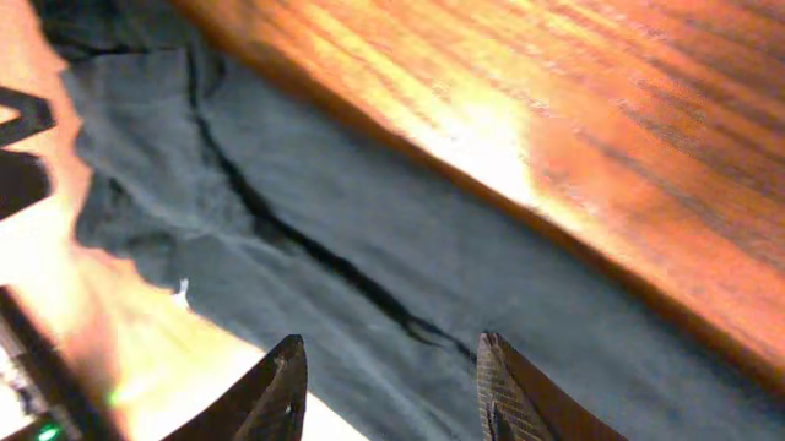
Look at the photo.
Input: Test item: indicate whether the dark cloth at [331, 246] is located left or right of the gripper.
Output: left
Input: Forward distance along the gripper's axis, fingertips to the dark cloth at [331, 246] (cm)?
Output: 8.8
